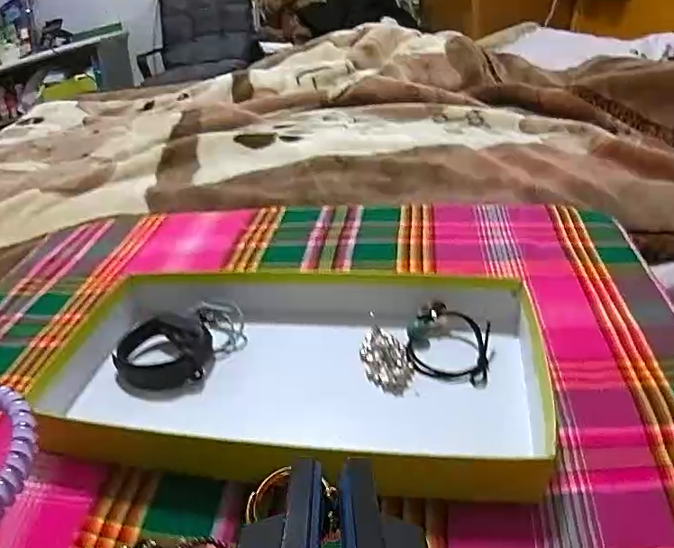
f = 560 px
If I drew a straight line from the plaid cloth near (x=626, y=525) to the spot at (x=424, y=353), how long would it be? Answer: approx. 158 millimetres
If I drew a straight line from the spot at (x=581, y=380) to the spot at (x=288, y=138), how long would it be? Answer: approx. 728 millimetres
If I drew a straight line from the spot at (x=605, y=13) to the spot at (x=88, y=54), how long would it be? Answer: approx. 2152 millimetres
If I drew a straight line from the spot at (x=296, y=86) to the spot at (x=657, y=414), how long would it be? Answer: approx. 1247 millimetres
